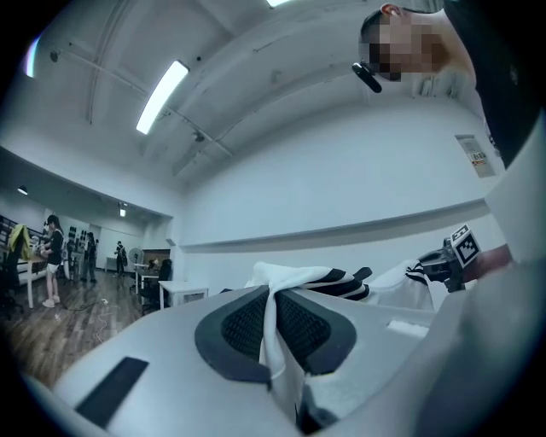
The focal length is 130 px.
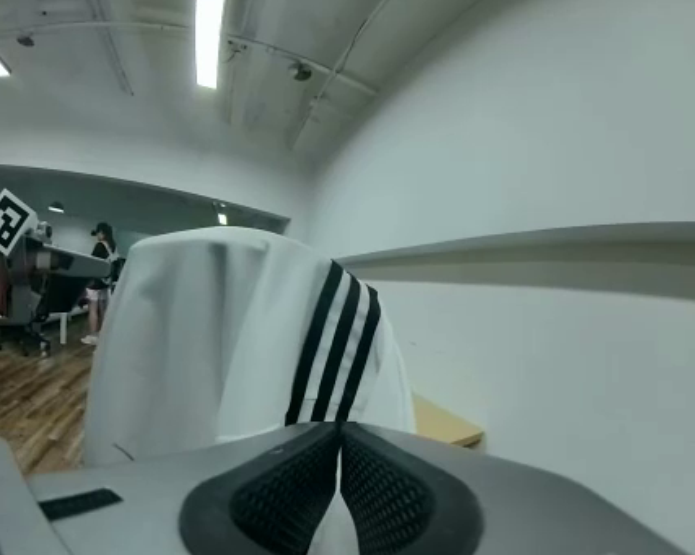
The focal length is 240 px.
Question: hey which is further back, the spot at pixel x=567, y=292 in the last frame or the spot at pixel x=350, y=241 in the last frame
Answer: the spot at pixel x=350, y=241 in the last frame

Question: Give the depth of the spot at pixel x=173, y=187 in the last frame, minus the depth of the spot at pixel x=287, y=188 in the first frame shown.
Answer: 1.34m

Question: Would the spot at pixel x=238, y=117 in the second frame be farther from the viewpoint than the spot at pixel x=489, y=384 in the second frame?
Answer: yes

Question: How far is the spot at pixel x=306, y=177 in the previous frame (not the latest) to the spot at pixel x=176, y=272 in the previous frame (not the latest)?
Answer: 3.15m

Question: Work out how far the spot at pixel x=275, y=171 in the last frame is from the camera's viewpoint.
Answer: 3.37m

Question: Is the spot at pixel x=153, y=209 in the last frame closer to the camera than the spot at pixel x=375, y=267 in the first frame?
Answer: no

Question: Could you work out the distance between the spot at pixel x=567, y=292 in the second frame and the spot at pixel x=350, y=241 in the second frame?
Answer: 1.49m

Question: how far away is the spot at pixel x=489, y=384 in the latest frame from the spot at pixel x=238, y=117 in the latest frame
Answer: 3.82m

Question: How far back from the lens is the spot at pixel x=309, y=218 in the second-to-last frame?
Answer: 1.19m

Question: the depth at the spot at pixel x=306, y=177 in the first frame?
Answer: 1.30m

